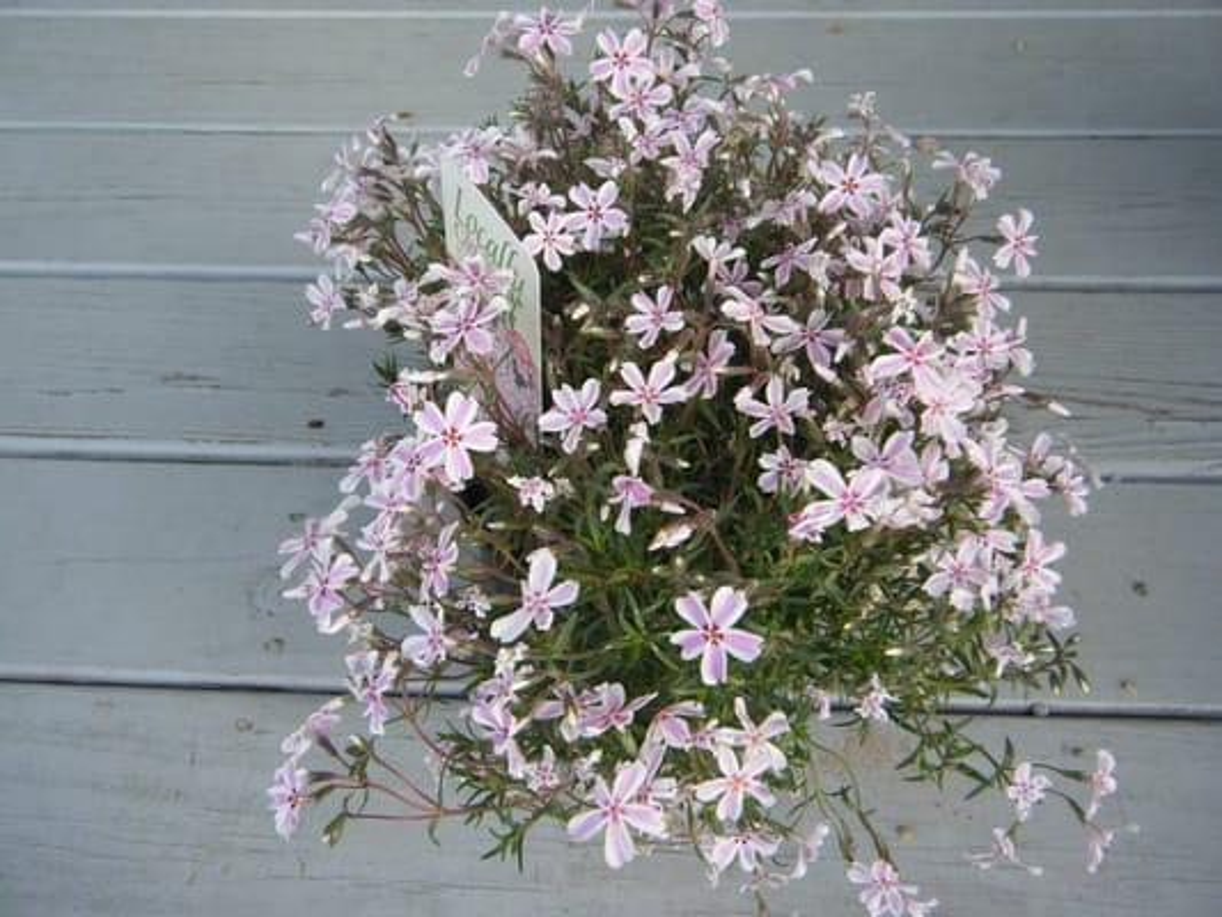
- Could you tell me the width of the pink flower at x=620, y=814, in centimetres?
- 2.0 centimetres
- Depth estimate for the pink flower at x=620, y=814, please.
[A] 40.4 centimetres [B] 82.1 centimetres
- A
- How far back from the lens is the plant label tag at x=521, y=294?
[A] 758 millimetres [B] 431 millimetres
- B
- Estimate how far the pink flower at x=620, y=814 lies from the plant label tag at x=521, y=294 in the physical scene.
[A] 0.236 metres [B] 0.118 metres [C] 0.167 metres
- B
